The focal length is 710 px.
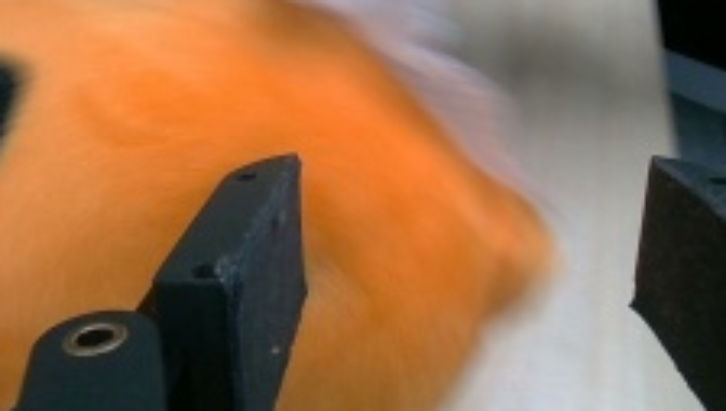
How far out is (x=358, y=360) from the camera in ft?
0.409

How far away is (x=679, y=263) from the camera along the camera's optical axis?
9.2 centimetres

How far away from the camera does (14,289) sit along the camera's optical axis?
98mm

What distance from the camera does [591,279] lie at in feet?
0.729

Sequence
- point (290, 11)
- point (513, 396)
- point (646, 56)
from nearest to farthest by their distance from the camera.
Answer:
point (290, 11) < point (513, 396) < point (646, 56)

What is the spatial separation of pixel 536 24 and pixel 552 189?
0.363 ft

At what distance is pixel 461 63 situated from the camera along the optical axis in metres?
0.291

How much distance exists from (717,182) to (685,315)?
0.059 ft

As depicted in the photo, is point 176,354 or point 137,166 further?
point 137,166

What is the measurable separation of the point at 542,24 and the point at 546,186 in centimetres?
11.2

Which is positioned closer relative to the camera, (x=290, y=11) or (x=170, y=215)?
(x=170, y=215)

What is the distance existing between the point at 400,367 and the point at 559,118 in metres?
0.173

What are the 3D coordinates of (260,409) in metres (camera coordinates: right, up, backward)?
(-0.011, -0.023, -0.081)

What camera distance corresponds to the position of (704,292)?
0.086 metres

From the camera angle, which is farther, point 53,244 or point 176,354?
point 53,244

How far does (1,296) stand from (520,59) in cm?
24.5

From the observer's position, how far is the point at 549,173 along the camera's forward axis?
253 mm

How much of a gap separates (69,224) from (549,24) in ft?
0.901

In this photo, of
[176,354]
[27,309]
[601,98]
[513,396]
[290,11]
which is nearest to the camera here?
[176,354]

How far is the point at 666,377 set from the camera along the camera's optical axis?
0.202 meters

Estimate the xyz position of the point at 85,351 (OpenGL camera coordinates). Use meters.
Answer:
(-0.025, -0.013, -0.067)

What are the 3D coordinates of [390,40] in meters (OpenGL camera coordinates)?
(0.006, 0.035, -0.148)

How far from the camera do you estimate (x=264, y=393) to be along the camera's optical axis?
0.082 m
